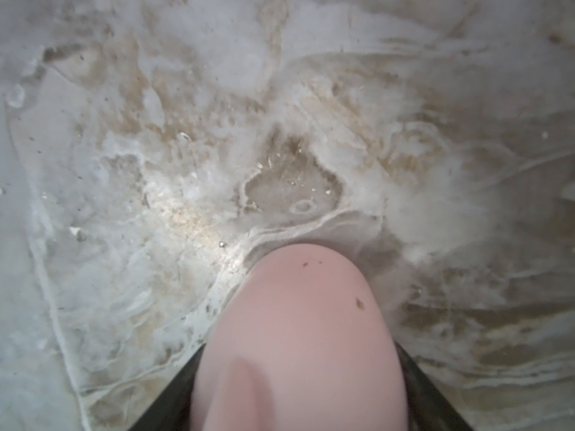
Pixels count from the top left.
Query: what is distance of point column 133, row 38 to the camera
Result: 92 mm
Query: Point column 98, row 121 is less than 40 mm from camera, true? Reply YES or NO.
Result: NO
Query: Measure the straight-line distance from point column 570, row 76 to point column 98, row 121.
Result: 165 mm
